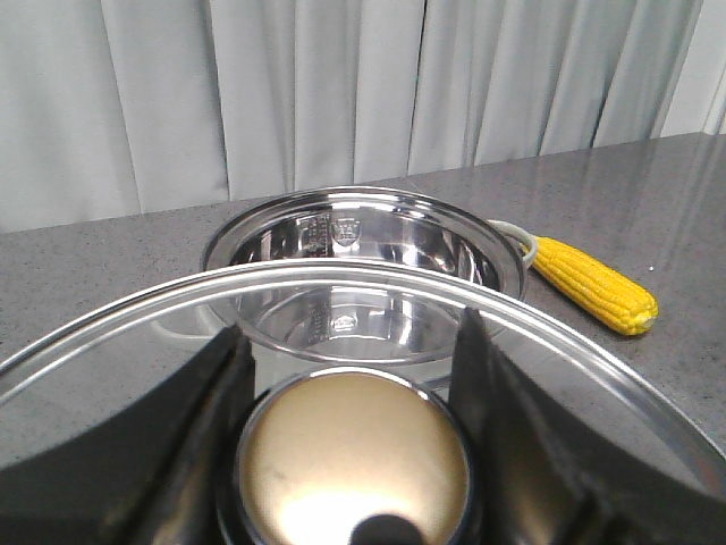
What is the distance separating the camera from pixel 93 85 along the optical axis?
0.636 m

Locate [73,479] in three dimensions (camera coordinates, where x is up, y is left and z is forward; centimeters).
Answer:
(-2.7, 3.4, 6.5)

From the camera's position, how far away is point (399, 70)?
78.7 centimetres

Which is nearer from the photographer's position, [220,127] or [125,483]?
[125,483]

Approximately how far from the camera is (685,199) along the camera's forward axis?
2.783 ft

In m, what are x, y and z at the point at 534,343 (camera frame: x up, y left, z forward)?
(-0.032, -0.058, 0.188)

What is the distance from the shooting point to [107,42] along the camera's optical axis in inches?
24.33

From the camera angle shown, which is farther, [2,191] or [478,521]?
[2,191]

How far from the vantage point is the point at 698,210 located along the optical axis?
81.4 cm

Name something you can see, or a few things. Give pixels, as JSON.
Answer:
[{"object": "glass lid", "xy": [115, 342]}]

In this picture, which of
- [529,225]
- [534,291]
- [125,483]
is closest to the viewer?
[125,483]

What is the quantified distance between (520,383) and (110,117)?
0.674 m

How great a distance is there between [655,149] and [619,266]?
0.478m

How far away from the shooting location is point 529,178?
0.897 metres

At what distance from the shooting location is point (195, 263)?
2.098 ft

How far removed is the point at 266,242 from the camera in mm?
453

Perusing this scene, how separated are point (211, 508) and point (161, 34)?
25.75 inches

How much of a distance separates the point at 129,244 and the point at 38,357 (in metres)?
0.550
